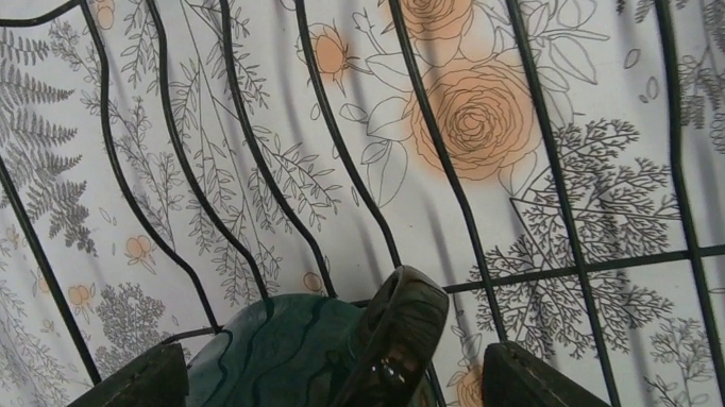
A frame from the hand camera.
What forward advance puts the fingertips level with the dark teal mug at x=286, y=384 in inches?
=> About 0.7 inches along the axis.
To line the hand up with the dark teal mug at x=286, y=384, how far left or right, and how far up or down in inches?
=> Slide 0.5 inches to the left and 0.9 inches down.
